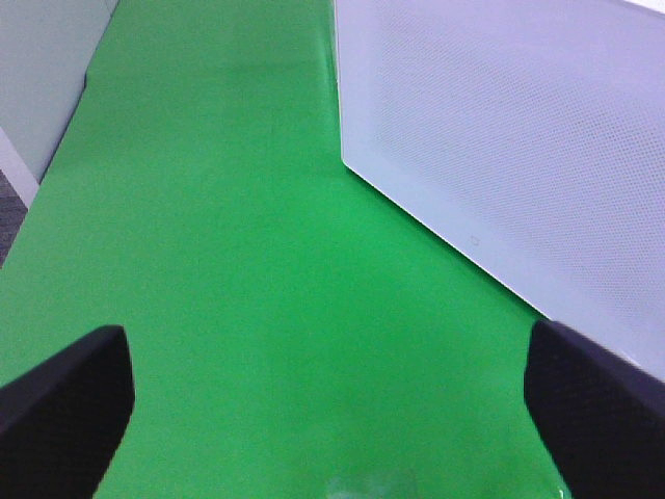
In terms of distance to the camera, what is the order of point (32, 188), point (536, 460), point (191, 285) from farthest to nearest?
point (32, 188)
point (191, 285)
point (536, 460)

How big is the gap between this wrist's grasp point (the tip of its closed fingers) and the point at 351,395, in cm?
28.5

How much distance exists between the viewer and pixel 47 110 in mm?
613

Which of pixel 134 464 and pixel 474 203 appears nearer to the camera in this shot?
pixel 134 464

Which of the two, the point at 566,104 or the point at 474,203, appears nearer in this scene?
the point at 566,104

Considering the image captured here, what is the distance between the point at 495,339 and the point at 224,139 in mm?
378

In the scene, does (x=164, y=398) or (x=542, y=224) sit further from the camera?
(x=164, y=398)

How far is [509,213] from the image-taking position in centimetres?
38.4

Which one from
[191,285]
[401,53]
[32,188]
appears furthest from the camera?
[32,188]

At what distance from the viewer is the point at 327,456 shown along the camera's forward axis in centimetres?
36.0

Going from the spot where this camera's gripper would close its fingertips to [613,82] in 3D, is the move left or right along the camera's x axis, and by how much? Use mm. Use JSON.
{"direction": "right", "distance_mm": 147}

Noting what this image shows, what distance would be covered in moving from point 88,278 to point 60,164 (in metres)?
0.187

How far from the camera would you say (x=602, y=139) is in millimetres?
291

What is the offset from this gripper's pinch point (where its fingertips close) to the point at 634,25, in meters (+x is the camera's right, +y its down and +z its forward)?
(0.144, -0.127, 0.125)

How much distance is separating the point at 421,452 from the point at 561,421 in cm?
27.7

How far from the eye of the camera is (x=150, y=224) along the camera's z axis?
525 millimetres

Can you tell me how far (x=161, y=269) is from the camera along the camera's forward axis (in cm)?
48.3

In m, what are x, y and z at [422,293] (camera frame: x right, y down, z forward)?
(0.080, 0.058, 0.448)

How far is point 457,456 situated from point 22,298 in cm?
39.4

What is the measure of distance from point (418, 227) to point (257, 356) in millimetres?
198

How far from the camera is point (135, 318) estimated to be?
448 millimetres

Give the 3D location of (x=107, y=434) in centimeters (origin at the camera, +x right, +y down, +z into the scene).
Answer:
(-4.6, 4.3, 10.8)

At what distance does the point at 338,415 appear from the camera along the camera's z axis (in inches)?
14.95

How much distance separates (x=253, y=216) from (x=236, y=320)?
12.3 cm

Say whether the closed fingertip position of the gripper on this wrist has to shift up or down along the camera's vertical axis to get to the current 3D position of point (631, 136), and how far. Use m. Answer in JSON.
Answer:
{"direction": "up", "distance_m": 0.080}

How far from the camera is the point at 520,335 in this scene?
1.360 feet

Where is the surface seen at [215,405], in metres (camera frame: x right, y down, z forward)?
(-0.087, 0.136, 0.391)
